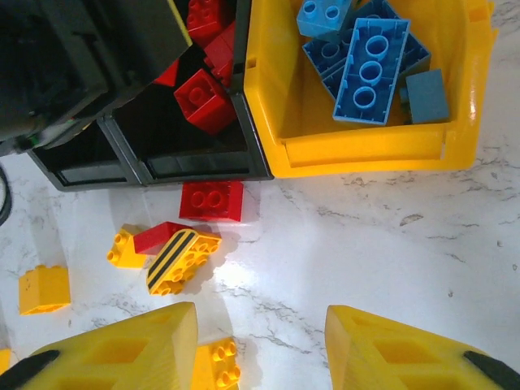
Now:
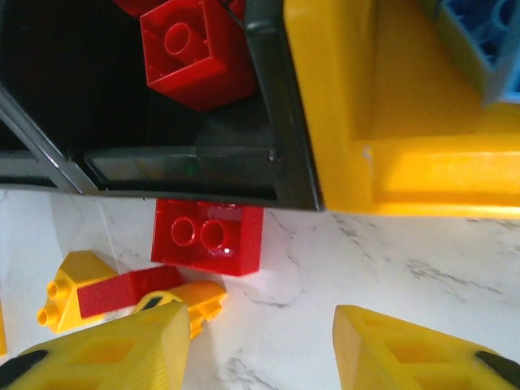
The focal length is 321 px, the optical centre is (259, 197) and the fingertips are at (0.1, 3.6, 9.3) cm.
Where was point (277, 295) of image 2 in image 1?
[250, 236]
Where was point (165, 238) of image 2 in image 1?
[187, 204]
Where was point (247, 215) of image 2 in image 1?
[233, 186]
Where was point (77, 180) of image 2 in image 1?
[140, 175]
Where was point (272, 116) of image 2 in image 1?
[243, 130]
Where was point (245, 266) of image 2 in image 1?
[232, 216]
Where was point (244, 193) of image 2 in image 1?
[233, 172]
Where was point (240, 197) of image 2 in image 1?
[230, 174]
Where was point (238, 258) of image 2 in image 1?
[228, 211]
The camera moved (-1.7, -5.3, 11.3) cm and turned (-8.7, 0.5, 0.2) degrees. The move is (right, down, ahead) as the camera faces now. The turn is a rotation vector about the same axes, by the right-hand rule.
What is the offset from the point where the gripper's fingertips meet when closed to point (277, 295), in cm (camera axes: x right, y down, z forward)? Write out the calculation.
In image 1: (250, 236)
Lens distortion: small
With the camera's turn undone = (250, 236) rotated by (8.7, -0.5, -0.2) degrees = (247, 187)
Parallax in y = 187 - 295 = -108 px
Pixels from centre = 187 - 197 = -10 px
Depth = (focal length * move down - pixels from centre * move ahead) / parallax = (321 * (-5.3) - (-10) * 11.3) / (-108) = (-1701.3 - (-113)) / (-108) = -1588.3 / (-108) = 14.7 cm
Right of the camera = (x - centre x) * depth / focal length = (277 - 259) * 14.7 / 321 = 0.8 cm
Down from the camera = (y - centre y) * depth / focal length = (295 - 197) * 14.7 / 321 = 4.5 cm
From the fingertips = (right, down, depth) - fingertips = (0.8, 4.5, 14.7) - (0.1, 3.6, 9.3) = (0.7, 0.9, 5.4) cm
Would the fingertips close on that exact spot? no
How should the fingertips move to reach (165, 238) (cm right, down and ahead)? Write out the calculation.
In image 1: (187, 204)
Lens distortion: small
With the camera's turn undone = (187, 204) rotated by (8.7, -0.5, -0.2) degrees = (183, 155)
Parallax in y = 155 - 238 = -83 px
Pixels from centre = 155 - 197 = -42 px
Depth = (focal length * move down - pixels from centre * move ahead) / parallax = (321 * (-5.3) - (-42) * 11.3) / (-83) = (-1701.3 - (-474.6)) / (-83) = -1226.7 / (-83) = 14.8 cm
Right of the camera = (x - centre x) * depth / focal length = (165 - 259) * 14.8 / 321 = -4.3 cm
Down from the camera = (y - centre y) * depth / focal length = (238 - 197) * 14.8 / 321 = 1.9 cm
From the fingertips = (right, down, depth) - fingertips = (-4.3, 1.9, 14.8) - (0.1, 3.6, 9.3) = (-4.4, -1.7, 5.5) cm
Would the fingertips close on that exact spot? no
